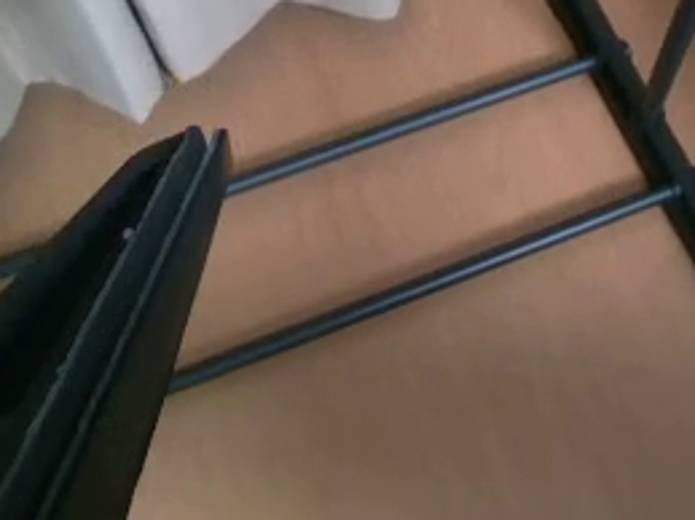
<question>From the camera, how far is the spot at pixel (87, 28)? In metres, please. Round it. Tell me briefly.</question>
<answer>From the viewpoint of this photo, the spot at pixel (87, 28) is 0.77 metres away.</answer>
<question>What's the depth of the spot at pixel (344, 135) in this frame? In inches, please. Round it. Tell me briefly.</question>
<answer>Measured from the camera, the spot at pixel (344, 135) is 35 inches away.</answer>
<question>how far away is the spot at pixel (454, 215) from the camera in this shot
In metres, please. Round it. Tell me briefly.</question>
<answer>Seen from the camera, the spot at pixel (454, 215) lies at a depth of 0.84 metres.</answer>
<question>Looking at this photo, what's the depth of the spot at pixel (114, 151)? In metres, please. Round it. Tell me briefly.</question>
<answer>The camera sees the spot at pixel (114, 151) at a depth of 0.89 metres.</answer>
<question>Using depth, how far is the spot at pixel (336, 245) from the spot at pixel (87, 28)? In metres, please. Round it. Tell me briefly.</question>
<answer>Straight-line distance, the spot at pixel (336, 245) to the spot at pixel (87, 28): 0.29 metres.</answer>
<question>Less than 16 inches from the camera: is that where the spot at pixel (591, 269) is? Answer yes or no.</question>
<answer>No</answer>
